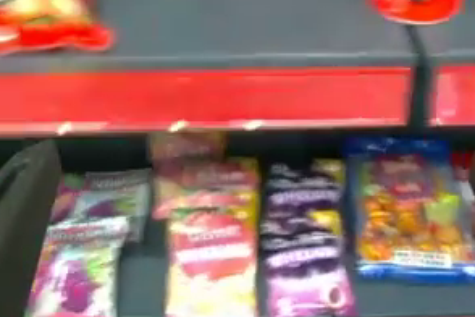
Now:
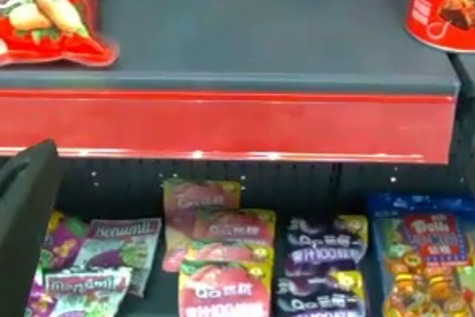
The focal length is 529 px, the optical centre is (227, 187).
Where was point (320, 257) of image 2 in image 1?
[300, 199]
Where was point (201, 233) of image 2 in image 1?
[189, 181]
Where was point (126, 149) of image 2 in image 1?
[119, 122]
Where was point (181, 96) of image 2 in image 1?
[172, 75]
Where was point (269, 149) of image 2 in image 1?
[247, 118]
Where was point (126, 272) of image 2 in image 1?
[123, 220]
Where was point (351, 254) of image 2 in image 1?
[328, 195]
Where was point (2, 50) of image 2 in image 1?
[8, 39]
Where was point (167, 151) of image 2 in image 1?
[156, 122]
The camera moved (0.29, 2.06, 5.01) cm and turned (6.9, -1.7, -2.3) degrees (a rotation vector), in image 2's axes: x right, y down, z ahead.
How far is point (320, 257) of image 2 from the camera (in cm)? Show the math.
Match in image 1: (300, 199)
Lens distortion: small
Without the rotation = (300, 199) rotated by (-6.9, 1.7, 2.3) degrees = (315, 267)
Parallax in y = 267 - 257 = 10 px
Pixels from centre = 267 - 187 = 80 px
Depth = (focal length * move down - pixels from centre * move ahead) / parallax = (529 * 2.06 - 80 * 5.01) / 10 = (1089.74 - 400.8) / 10 = 688.94 / 10 = 68.9 cm
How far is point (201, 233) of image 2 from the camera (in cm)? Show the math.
Match in image 1: (189, 181)
Lens distortion: small
Without the rotation = (189, 181) rotated by (-6.9, 1.7, 2.3) degrees = (204, 244)
Parallax in y = 244 - 233 = 11 px
Pixels from centre = 244 - 187 = 57 px
Depth = (focal length * move down - pixels from centre * move ahead) / parallax = (529 * 2.06 - 57 * 5.01) / 11 = (1089.74 - 285.57) / 11 = 804.17 / 11 = 73.1 cm
